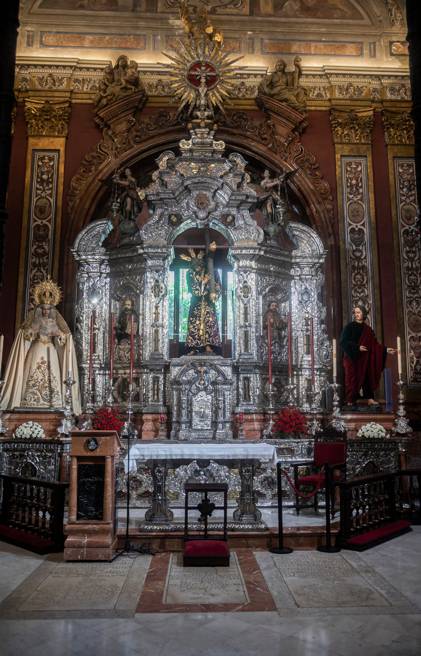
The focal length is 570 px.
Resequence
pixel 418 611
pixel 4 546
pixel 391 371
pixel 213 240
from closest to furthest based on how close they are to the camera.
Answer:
pixel 418 611 < pixel 4 546 < pixel 391 371 < pixel 213 240

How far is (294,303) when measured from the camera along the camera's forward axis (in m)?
11.0

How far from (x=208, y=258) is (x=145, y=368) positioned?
2.37m

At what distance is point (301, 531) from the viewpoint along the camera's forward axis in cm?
680

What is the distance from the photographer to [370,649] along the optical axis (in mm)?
3901

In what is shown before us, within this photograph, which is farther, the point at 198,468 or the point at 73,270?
the point at 73,270

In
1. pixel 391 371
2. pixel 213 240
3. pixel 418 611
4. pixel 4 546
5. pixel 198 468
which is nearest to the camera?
pixel 418 611

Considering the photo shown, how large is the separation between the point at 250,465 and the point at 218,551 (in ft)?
5.30

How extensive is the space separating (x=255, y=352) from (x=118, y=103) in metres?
6.13

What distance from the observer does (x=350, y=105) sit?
12.6m

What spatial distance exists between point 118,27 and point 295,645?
12877mm

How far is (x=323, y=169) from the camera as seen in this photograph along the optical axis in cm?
1247

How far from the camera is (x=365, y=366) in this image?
10524 millimetres

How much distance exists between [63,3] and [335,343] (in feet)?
32.1

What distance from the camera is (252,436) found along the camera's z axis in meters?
9.83

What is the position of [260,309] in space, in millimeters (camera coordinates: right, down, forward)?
(920, -339, 10492)

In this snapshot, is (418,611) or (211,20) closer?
(418,611)

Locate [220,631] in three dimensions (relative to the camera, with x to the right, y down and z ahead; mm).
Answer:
(73, 2234, 4212)

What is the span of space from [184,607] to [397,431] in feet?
19.1

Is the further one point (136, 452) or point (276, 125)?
point (276, 125)

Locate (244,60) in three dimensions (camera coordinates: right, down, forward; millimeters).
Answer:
(764, -6066, 12896)

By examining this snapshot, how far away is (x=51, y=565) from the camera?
596 centimetres

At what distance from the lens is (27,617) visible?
448cm
